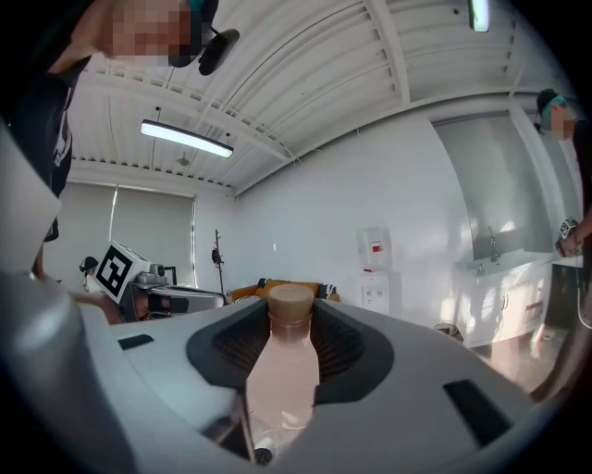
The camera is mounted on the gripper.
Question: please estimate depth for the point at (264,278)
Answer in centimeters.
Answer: 275 centimetres

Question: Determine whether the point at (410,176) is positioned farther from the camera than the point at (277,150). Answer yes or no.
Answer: No

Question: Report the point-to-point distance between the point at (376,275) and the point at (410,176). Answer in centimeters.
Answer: 118 centimetres

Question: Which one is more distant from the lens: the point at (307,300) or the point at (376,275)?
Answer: The point at (376,275)

